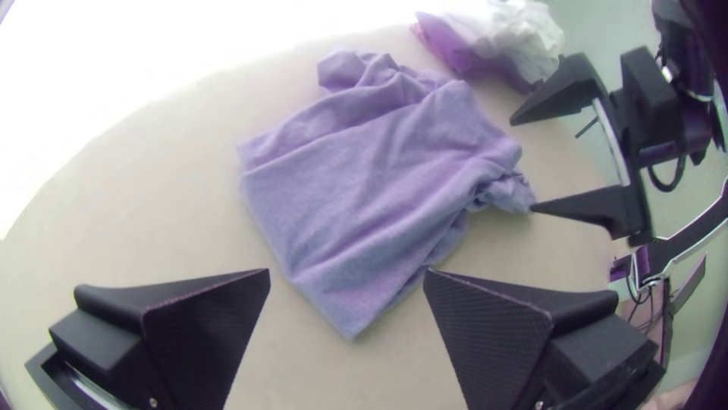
> How much is the distance from the t-shirt at column 380, row 168 to pixel column 257, row 211 in inches? A rough figure will do. Tell me briefly.
Looks like 4 inches.
> How much is the distance from pixel column 246, row 124 to pixel column 388, row 9 in inches? A rough figure will do. Tell me briefly.
Looks like 18 inches.
> How much is the distance from pixel column 293, row 366 to pixel column 263, row 58 in inches? A rough figure will do. Tell me briefly.
Looks like 14 inches.
> How much is the distance from pixel column 492, row 177 to pixel column 211, row 242 in inches? A rough figure will do. Tell me briefly.
Looks like 10 inches.
> Camera distance of the t-shirt at column 380, row 168 in inches? A rough figure will do. Tell me briefly.
About 8 inches.
> What's the camera depth reading for pixel column 293, row 366 in inches? A rough figure will do. Answer in a sentence.
The depth is 7 inches.
> Tell me the distance from the camera to pixel column 211, row 242. In inches, please. A rough figure will do. Answer in a sentence.
It's about 8 inches away.
